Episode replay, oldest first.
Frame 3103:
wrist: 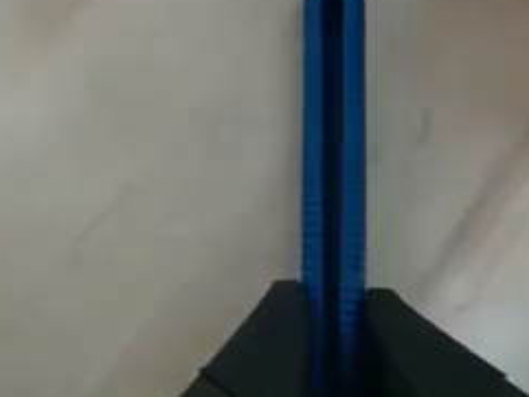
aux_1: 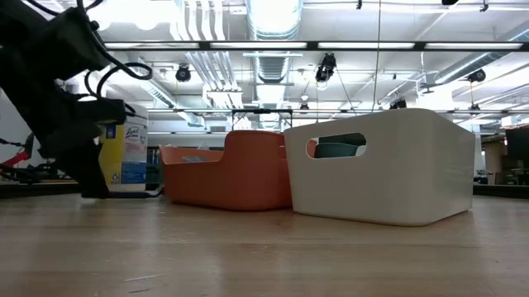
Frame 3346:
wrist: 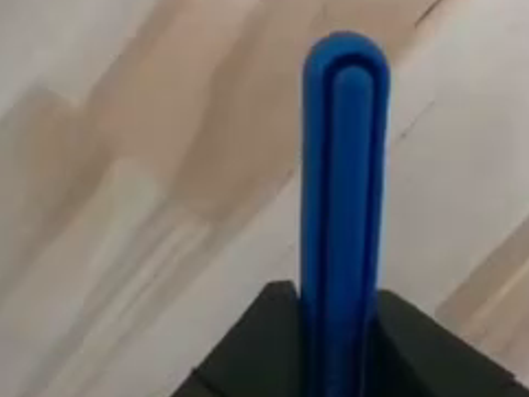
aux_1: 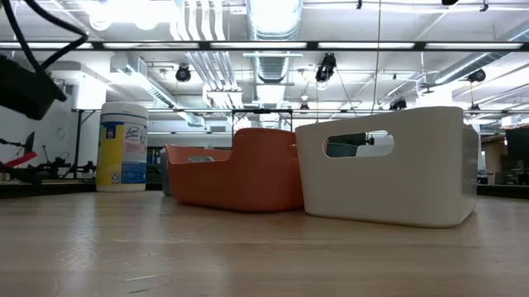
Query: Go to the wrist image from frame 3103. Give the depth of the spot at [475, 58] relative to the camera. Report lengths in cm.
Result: 12.3 cm
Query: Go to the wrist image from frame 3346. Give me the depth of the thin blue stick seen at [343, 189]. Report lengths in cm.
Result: 8.9 cm
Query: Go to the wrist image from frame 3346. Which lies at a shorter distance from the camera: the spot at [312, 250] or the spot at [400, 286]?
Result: The spot at [312, 250]
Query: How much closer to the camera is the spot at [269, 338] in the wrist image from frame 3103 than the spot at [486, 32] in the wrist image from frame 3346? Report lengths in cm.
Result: 3.6 cm
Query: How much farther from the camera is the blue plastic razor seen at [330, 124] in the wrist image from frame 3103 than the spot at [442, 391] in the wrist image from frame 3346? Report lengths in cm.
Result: 3.5 cm
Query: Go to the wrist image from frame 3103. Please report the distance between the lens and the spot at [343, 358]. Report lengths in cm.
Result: 9.9 cm
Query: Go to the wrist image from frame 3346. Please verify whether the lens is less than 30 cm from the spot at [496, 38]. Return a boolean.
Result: True
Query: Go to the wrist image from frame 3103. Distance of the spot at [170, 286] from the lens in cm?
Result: 11.7 cm
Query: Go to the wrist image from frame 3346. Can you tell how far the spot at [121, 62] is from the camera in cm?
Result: 11.0 cm
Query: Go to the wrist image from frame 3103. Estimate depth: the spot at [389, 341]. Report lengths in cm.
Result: 8.6 cm
